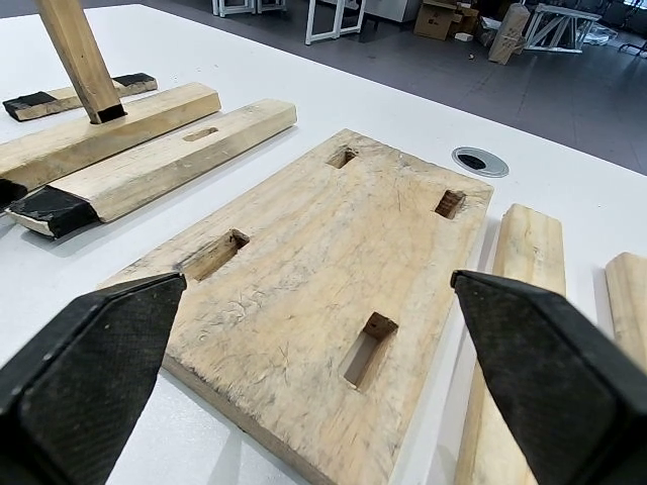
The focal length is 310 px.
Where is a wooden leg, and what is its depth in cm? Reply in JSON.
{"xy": [64, 17], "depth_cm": 18.8}
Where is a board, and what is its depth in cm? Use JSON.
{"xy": [317, 298], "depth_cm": 14.4}
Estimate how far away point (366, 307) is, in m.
0.14
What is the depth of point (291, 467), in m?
0.11
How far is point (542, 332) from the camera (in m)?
0.06
